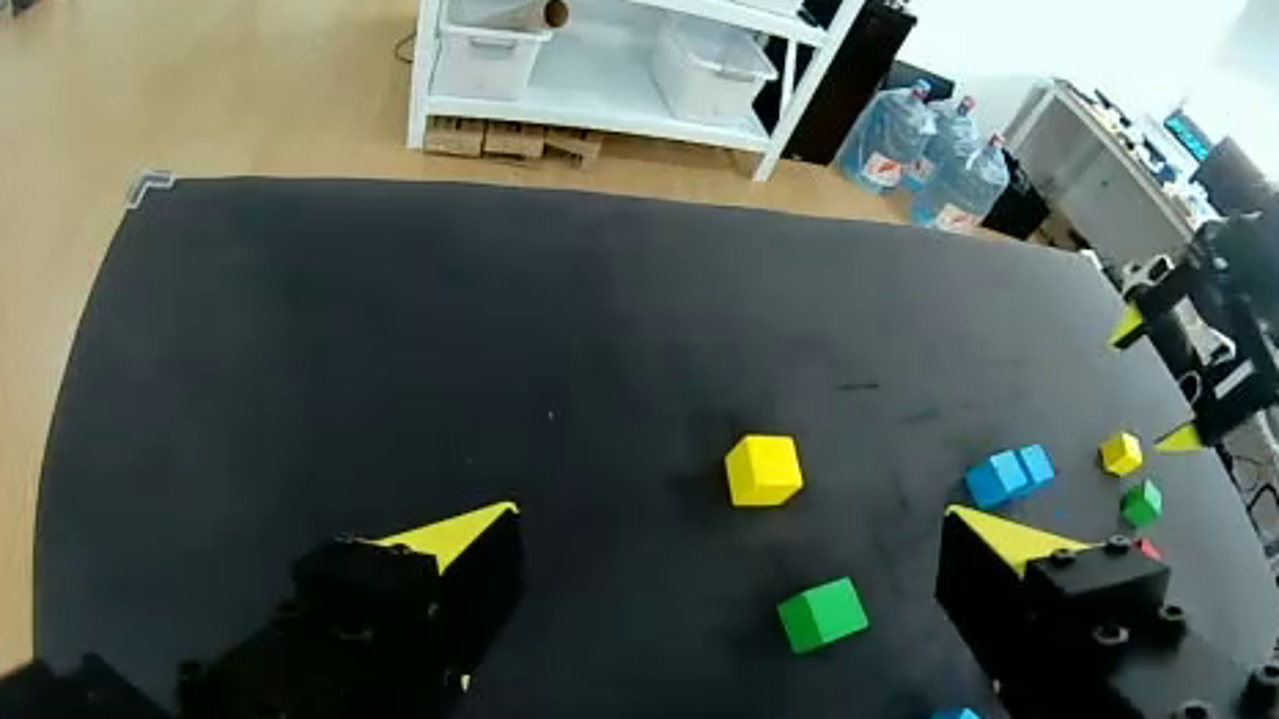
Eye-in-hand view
Query: Direction in the image for moving the yellow cube seen at x=767, y=462 to the green cube seen at x=827, y=613? Select up or down.
[a] down
[b] up
Result: a
Query: Is the 20mm opening of the gripper wide enough for the yellow cube seen at x=767, y=462?
[a] No
[b] Yes
Result: a
